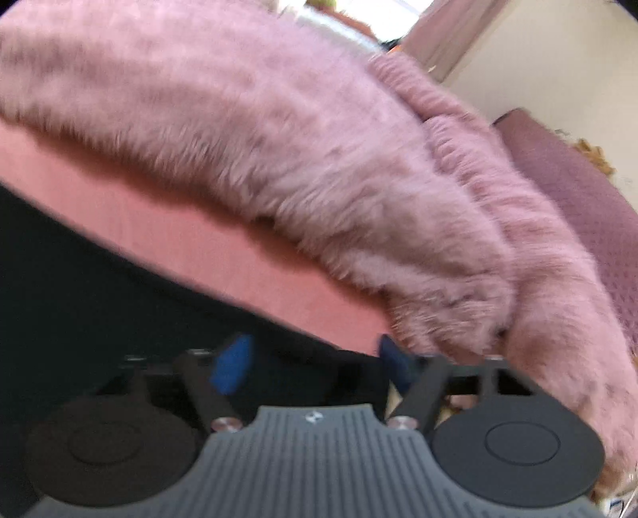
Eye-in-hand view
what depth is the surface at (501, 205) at 320 mm
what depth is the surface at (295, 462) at 46 mm
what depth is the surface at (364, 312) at 269 mm
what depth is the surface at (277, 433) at 53 mm
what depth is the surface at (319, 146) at 236 mm
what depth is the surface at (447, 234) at 225 mm
